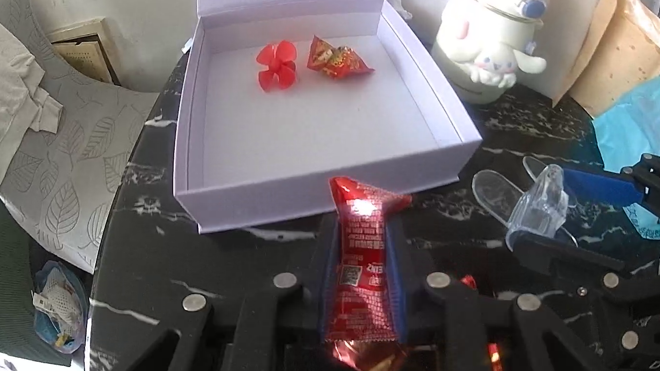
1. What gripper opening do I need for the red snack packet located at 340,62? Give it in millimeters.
The estimated width of the red snack packet located at 340,62 is 35 millimeters.
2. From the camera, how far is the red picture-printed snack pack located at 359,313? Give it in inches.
The red picture-printed snack pack located at 359,313 appears at a camera distance of 4.1 inches.
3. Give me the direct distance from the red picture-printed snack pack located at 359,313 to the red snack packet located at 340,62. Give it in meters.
From the red picture-printed snack pack located at 359,313 to the red snack packet located at 340,62 it is 0.245 meters.
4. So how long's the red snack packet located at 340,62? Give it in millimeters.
At its longest, the red snack packet located at 340,62 measures roughly 68 millimeters.
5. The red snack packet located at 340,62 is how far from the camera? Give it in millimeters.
The distance between the lens and the red snack packet located at 340,62 is 298 millimeters.
